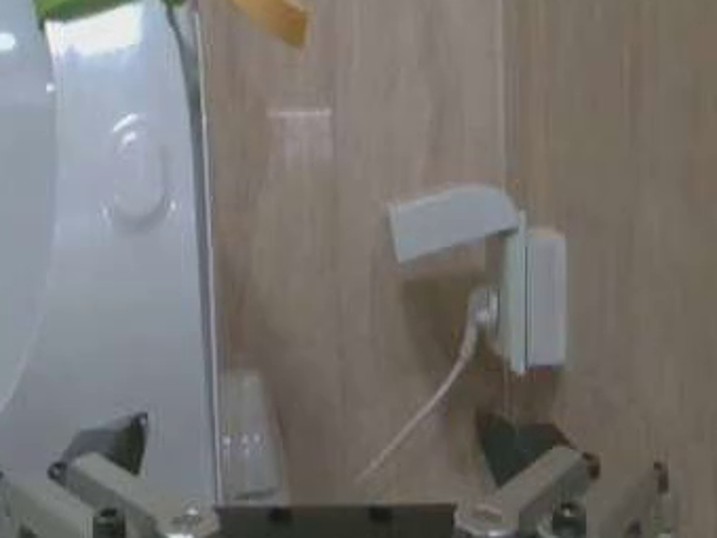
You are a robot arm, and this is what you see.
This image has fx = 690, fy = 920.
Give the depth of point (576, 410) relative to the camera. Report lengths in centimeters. 64.4 centimeters
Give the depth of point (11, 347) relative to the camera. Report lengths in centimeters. 43.9 centimeters
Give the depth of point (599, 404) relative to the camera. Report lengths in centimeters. 60.2 centimeters
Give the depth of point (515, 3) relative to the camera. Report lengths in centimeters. 74.5 centimeters
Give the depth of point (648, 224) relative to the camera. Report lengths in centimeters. 51.6 centimeters
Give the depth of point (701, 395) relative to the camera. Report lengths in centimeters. 46.5 centimeters
